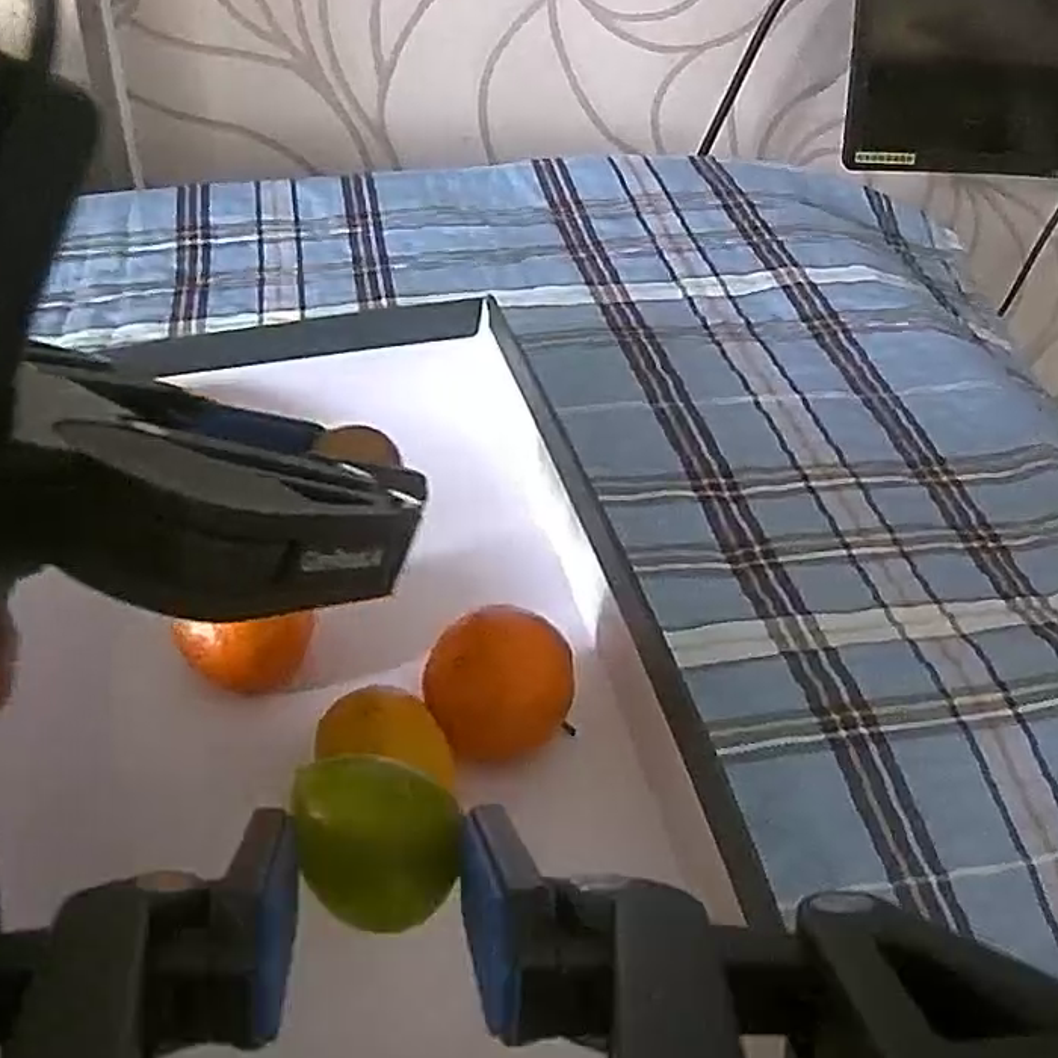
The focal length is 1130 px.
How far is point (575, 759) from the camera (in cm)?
29.2
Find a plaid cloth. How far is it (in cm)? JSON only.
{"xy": [977, 699], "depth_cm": 29.5}
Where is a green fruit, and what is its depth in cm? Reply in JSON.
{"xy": [372, 829], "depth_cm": 14.1}
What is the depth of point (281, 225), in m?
0.561
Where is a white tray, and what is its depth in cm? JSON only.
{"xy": [121, 767], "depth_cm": 30.6}
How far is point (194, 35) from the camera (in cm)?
66.1
